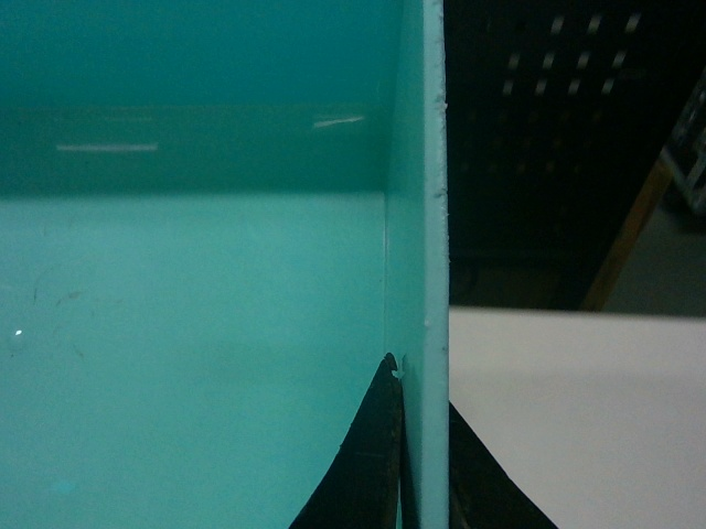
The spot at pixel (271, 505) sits 6.0 inches from the camera.
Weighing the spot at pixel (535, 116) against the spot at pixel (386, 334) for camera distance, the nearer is the spot at pixel (386, 334).
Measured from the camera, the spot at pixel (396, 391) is 3.3 inches away.
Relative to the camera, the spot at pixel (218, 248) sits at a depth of 7.1 inches.
